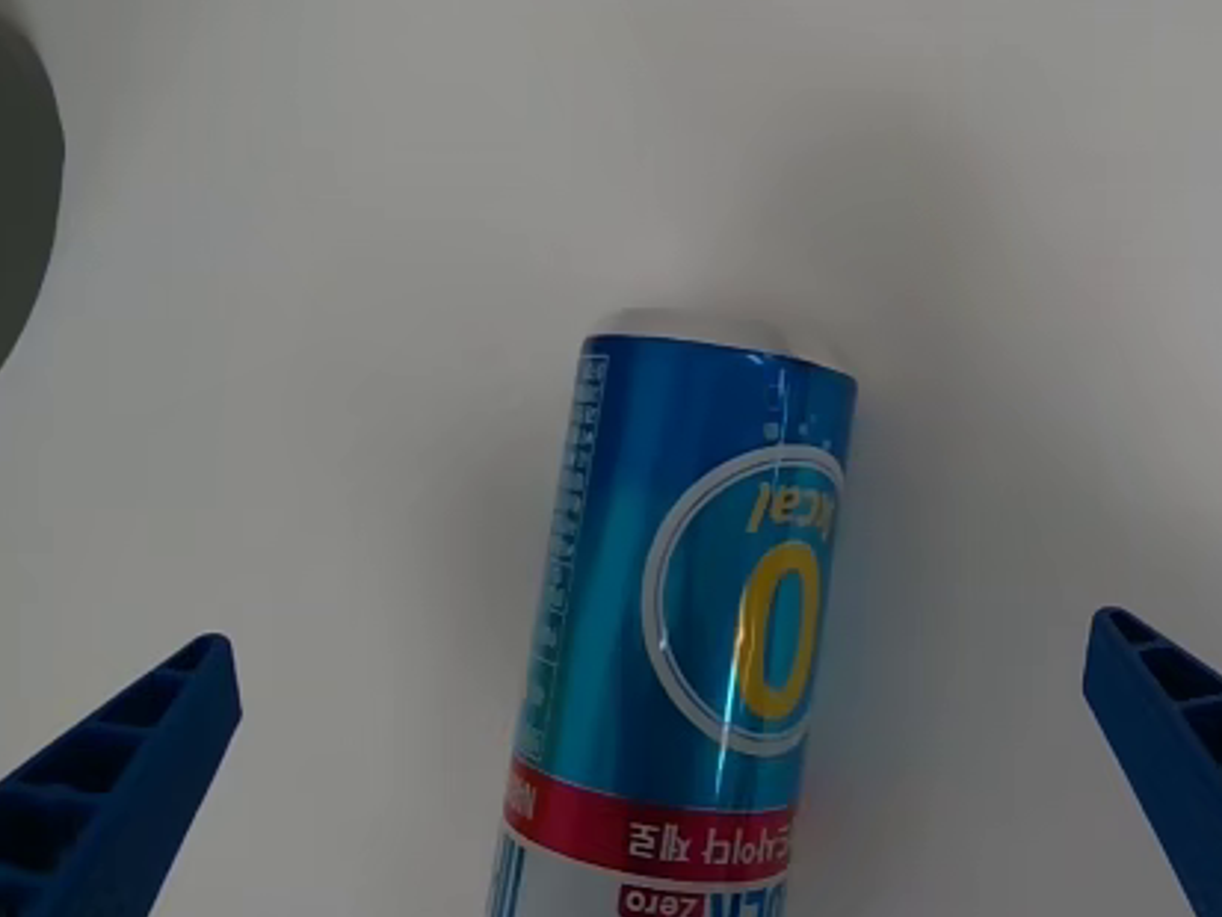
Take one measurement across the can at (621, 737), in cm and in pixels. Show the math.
Physical size ≈ 4.9 cm
Opposite edges: (520, 721), (803, 766)
Size in pixels = √((803 − 520)² + (766 − 721)²) = 287 px
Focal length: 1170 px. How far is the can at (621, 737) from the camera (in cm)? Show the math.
Distance from the camera = focal length × physical size ÷ size in pixels = 1170 × 4.9 ÷ 287 = 20.0 cm
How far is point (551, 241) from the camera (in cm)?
27.2
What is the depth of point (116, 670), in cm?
29.8
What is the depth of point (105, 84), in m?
0.34
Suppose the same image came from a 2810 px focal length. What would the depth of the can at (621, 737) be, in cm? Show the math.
Distance from the camera = focal length × physical size ÷ size in pixels = 2810 × 4.9 ÷ 287 = 48.0 cm
